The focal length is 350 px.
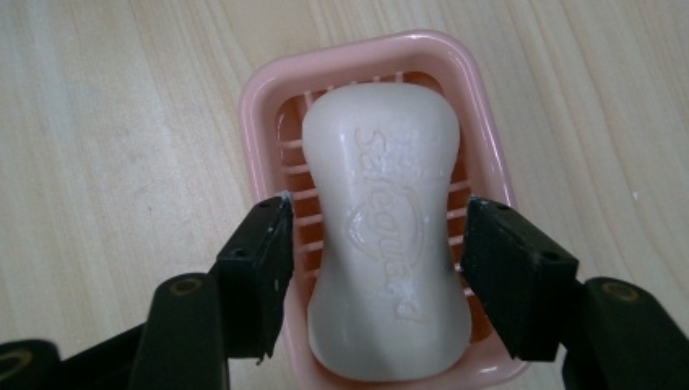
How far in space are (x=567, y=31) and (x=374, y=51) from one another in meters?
0.10

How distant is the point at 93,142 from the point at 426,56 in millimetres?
141

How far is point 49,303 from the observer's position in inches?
5.70

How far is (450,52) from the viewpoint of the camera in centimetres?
12.0

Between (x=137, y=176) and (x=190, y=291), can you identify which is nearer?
(x=190, y=291)

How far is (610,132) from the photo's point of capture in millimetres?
153

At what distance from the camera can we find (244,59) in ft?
0.50

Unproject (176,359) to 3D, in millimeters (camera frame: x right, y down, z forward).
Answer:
(-24, 23, 49)

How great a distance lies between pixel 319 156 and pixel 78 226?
0.11 metres

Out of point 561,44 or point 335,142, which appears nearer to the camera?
point 335,142

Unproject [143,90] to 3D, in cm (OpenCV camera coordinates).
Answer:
(-8.7, -4.5, 15.2)

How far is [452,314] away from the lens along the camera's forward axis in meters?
0.10

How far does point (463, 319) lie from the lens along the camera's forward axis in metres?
0.10

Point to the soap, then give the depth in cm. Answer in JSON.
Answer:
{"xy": [385, 228], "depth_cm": 10.1}

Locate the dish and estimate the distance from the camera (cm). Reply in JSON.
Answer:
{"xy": [262, 98], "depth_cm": 11.8}

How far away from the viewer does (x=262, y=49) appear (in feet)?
0.50

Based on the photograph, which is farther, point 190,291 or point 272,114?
point 272,114

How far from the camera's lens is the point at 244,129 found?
0.12 m

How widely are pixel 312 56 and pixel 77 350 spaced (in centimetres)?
15.0
